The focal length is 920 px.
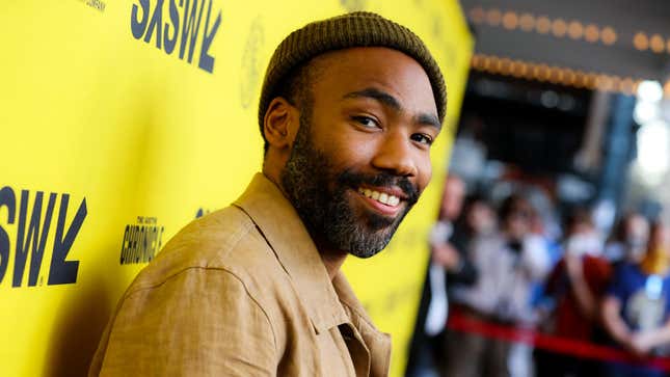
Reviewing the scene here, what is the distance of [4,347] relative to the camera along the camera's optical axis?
1.36m

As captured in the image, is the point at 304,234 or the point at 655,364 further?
the point at 655,364

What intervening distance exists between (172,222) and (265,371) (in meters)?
0.65

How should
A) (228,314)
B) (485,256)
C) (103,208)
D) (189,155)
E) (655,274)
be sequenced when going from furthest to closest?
(485,256)
(655,274)
(189,155)
(103,208)
(228,314)

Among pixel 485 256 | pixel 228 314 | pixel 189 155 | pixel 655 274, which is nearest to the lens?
pixel 228 314

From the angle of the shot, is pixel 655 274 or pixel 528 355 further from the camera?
pixel 528 355

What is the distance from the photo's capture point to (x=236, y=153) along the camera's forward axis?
2.15 m

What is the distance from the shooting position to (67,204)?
148 centimetres

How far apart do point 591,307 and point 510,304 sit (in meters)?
0.63

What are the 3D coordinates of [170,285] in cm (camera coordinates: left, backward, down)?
(24, -135, 14)

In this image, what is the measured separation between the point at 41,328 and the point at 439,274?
4.87 metres

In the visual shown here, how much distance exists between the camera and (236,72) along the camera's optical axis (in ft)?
6.73

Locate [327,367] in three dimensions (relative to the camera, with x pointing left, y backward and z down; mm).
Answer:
(12, -1498, 292)

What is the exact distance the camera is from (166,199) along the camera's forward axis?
6.07 ft

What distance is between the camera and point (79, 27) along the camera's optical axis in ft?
4.55

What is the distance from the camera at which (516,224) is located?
6750mm

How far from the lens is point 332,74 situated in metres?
1.69

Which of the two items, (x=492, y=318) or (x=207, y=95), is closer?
(x=207, y=95)

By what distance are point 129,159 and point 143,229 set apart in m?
0.20

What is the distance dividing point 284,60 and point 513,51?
9.86 m

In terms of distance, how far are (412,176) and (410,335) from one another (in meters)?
3.99

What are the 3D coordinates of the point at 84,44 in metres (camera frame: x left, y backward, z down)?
(0.39, -1.42, -0.22)

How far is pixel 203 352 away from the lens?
1.28 metres
